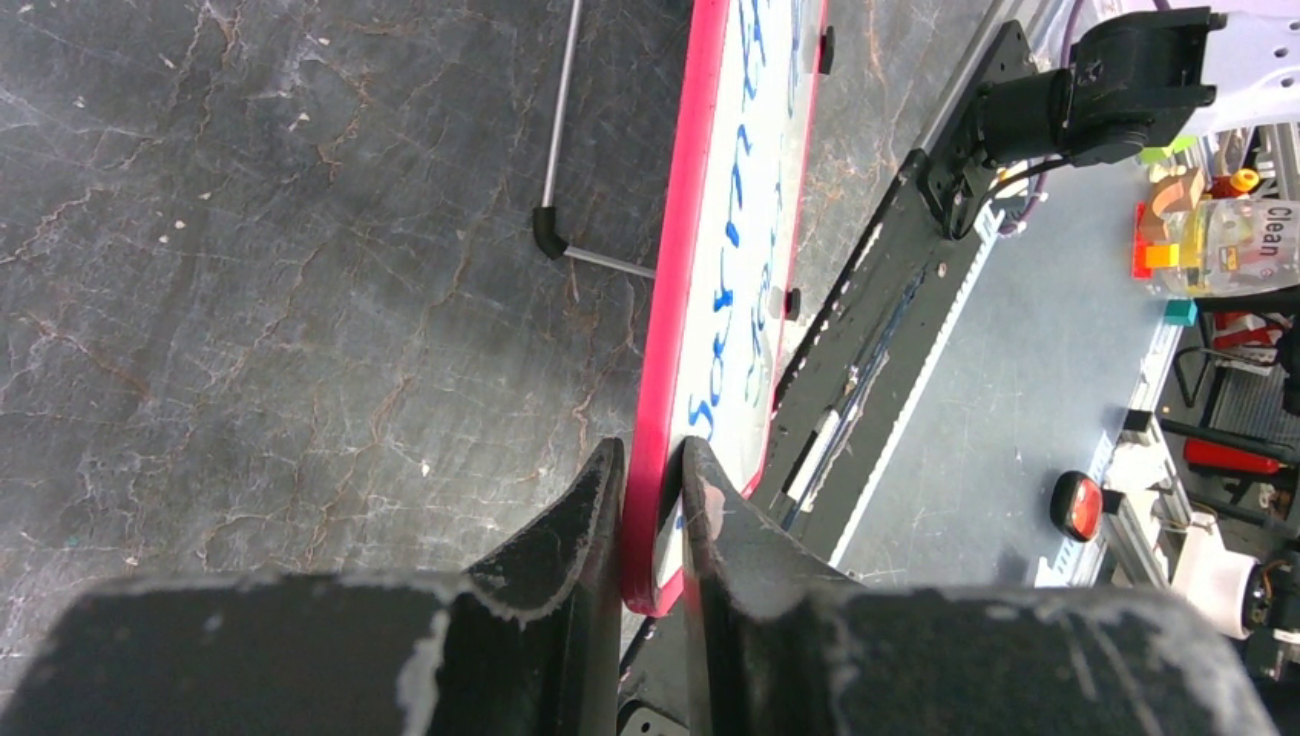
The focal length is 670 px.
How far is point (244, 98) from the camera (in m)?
0.244
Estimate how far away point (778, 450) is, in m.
0.432
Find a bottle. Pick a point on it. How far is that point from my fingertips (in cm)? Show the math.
Where the fingertips would meet: at (650, 453), depth ≈ 14.9 cm
Bottle: at (1234, 259), depth ≈ 75.7 cm
Ahead = object depth - fingertip depth = 75.7 - 14.9 = 60.8 cm
Right of the fingertips ≈ 66.5 cm
Down from the fingertips ≈ -14.6 cm
Distance = √(ahead² + right² + down²) = √(60.8² + 66.5² + (-14.6)²) = 91.3 cm
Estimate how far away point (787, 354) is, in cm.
43.1
